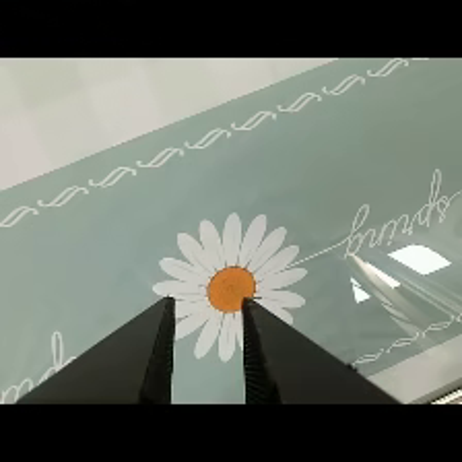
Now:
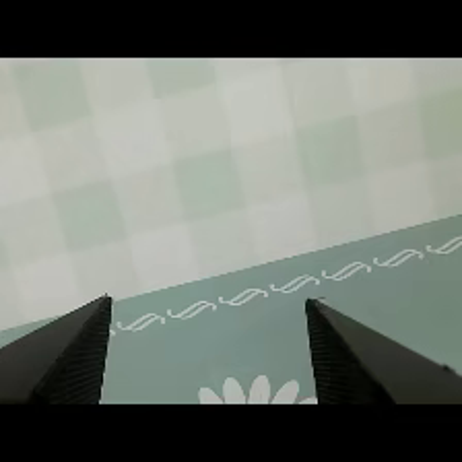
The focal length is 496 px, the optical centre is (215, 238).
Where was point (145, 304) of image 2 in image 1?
[114, 157]
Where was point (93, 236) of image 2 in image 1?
[51, 91]
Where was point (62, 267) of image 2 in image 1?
[23, 128]
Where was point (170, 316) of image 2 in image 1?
[140, 167]
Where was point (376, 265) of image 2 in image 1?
[324, 94]
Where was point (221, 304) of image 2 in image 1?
[188, 149]
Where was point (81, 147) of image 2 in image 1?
out of view
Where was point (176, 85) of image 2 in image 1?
out of view
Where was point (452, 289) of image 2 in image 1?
[389, 111]
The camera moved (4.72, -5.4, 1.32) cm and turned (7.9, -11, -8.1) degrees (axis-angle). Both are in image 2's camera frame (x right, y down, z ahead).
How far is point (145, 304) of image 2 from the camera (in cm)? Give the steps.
In image 1: (114, 157)
Lens distortion: small
Without the rotation = (114, 157) rotated by (-7.9, 11, 8.1) degrees = (218, 221)
Parallax in y = 221 - 304 = -83 px
Pixels from centre = 221 - 238 = -17 px
Depth = (focal length · move down - pixels from centre · move ahead) / parallax = (496 · (-5.4) - (-17) · 1.32) / (-83) = (-2678.4 - (-22.44)) / (-83) = -2655.96 / (-83) = 32.0 cm
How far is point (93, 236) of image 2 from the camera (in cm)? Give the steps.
In image 1: (51, 91)
Lens distortion: small
Without the rotation = (51, 91) rotated by (-7.9, 11, 8.1) degrees = (171, 154)
Parallax in y = 154 - 236 = -82 px
Pixels from centre = 154 - 238 = -84 px
Depth = (focal length · move down - pixels from centre · move ahead) / parallax = (496 · (-5.4) - (-84) · 1.32) / (-82) = (-2678.4 - (-110.88)) / (-82) = -2567.52 / (-82) = 31.3 cm
